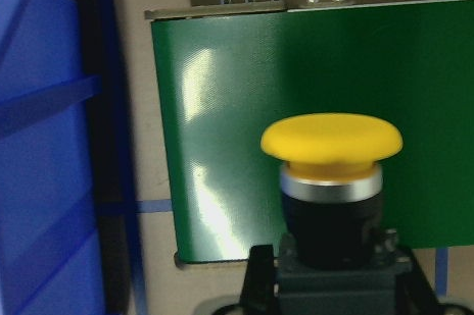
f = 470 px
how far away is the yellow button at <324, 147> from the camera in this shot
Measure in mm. 146 millimeters.
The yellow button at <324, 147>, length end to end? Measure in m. 0.047 meters.
